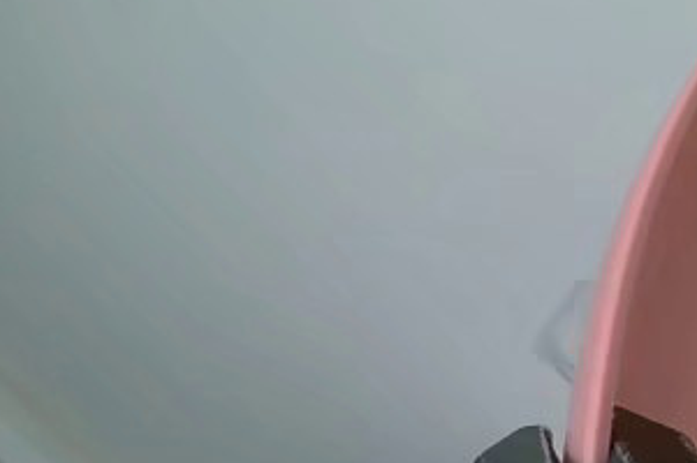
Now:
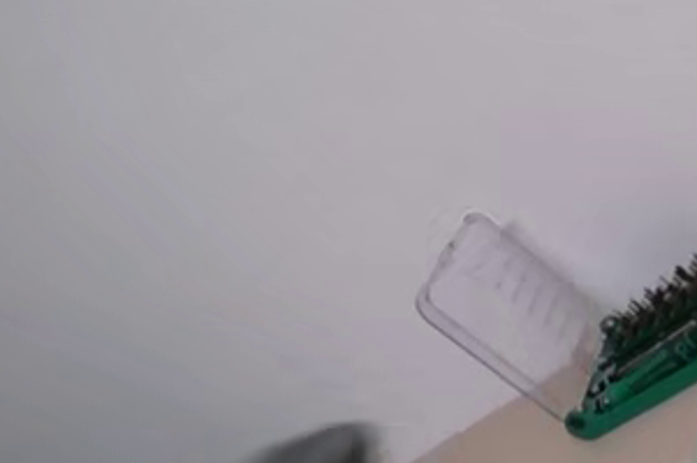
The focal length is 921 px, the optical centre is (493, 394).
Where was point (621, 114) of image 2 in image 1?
out of view
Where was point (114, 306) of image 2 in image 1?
[285, 309]
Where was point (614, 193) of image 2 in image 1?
out of view
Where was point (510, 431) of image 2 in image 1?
out of view
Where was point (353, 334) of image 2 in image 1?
[491, 358]
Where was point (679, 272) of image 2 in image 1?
out of view
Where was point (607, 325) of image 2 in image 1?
out of view
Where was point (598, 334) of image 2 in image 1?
out of view
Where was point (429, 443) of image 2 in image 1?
out of view
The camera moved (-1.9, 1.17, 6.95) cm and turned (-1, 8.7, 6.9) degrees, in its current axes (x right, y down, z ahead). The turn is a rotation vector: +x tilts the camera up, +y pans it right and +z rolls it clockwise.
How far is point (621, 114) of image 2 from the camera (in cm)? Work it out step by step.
Same point in image 1: out of view, so can't triangulate
Depth ≈ 60.4 cm
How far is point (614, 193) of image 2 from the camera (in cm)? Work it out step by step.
Same point in image 1: out of view, so can't triangulate
Depth ≈ 65.2 cm
